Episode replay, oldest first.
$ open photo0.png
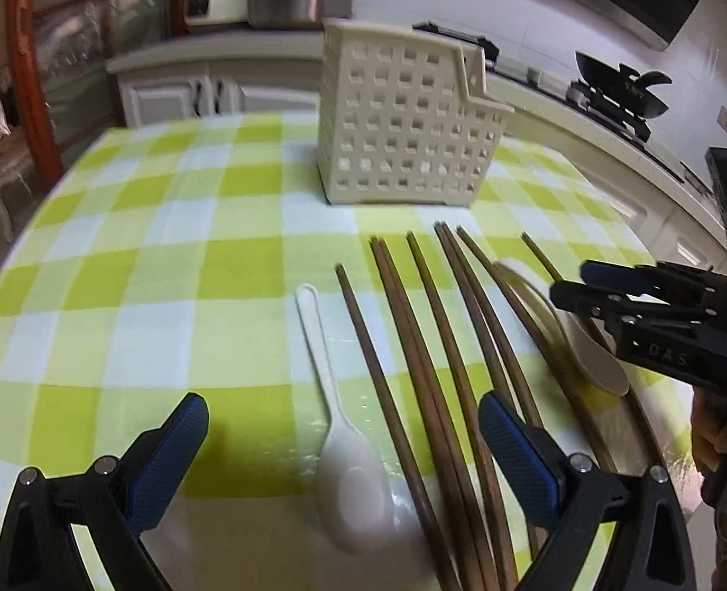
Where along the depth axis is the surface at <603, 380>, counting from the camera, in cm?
17.4 centimeters
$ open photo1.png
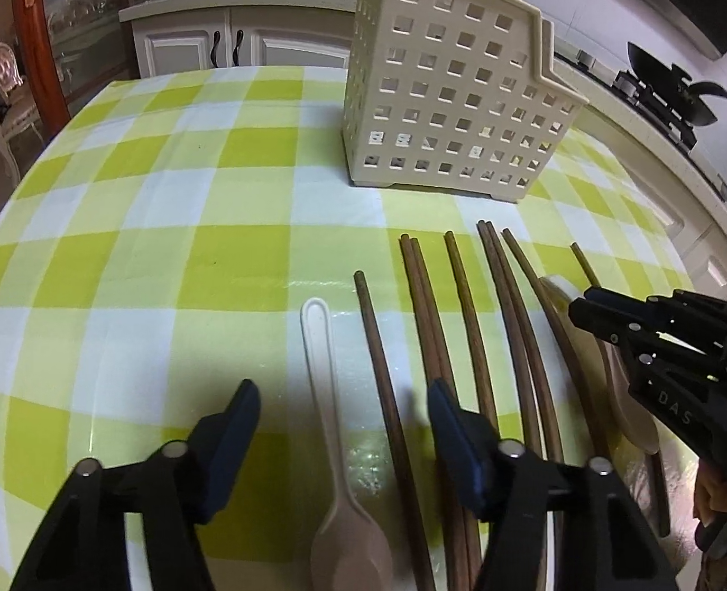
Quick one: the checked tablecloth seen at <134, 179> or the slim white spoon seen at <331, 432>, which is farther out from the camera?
The checked tablecloth
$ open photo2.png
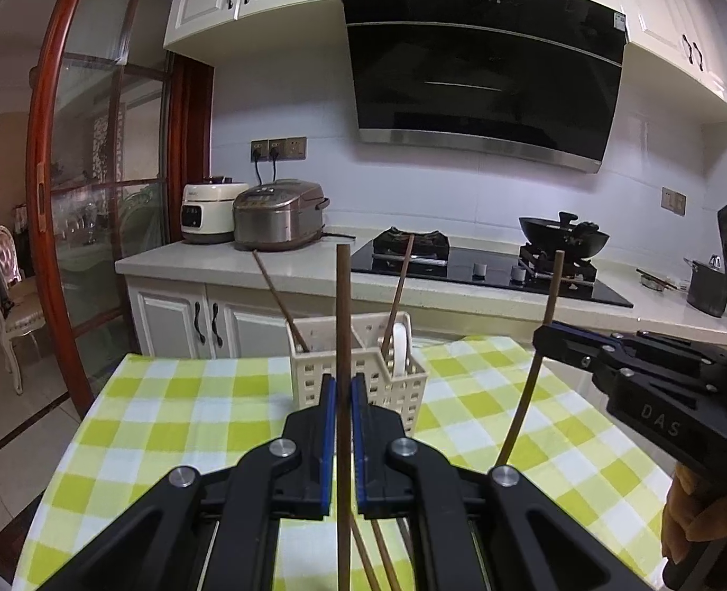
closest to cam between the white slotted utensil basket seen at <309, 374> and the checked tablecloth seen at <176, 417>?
The white slotted utensil basket
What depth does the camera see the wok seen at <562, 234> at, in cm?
75.3 centimeters
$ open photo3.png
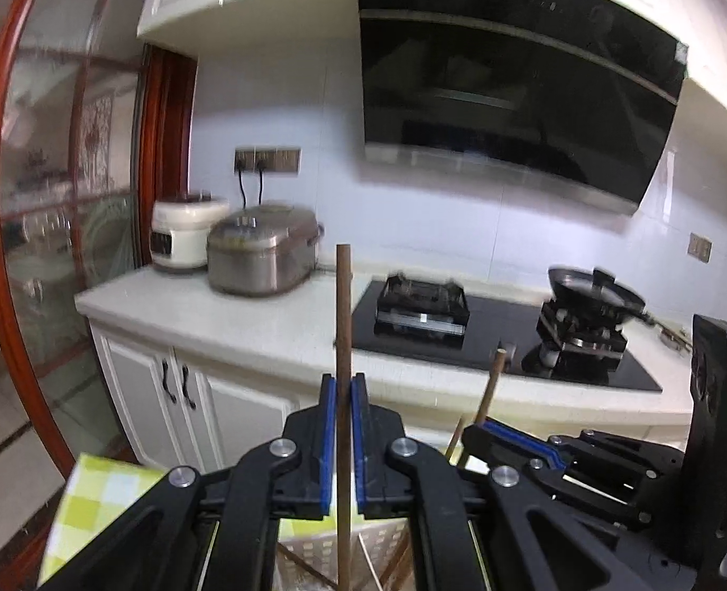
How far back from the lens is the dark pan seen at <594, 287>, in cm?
70.7 centimeters
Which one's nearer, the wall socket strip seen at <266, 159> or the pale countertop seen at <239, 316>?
The pale countertop
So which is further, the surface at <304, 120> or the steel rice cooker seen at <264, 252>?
The surface at <304, 120>
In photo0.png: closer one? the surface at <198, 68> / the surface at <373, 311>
The surface at <373, 311>
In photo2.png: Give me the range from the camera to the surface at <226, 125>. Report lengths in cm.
124.0 centimeters
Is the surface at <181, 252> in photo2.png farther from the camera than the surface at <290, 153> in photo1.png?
Yes
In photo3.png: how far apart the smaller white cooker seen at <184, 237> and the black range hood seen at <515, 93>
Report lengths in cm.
98.9 centimeters
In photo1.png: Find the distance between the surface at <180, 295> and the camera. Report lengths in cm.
14.9 centimeters
